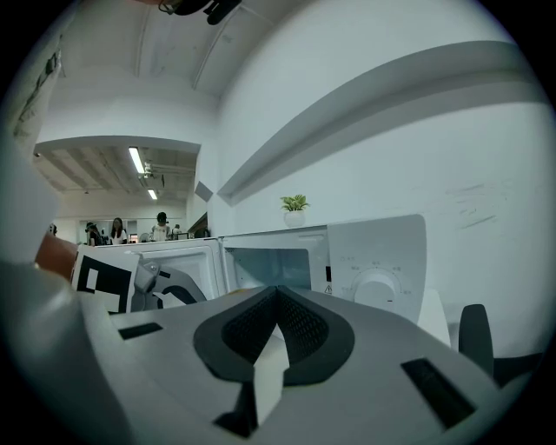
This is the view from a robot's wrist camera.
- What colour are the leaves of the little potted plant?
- The leaves are green.
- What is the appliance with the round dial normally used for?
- Heating food.
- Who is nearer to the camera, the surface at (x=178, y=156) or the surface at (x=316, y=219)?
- The surface at (x=316, y=219).
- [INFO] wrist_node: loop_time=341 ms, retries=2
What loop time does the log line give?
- The log line gives a loop time of 341 ms.
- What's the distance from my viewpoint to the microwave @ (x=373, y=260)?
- About 10.7 cm.
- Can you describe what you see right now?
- I see my gripper in front of a white microwave with its door open, with a small potted plant on top, white walls around it and a few people in the background.
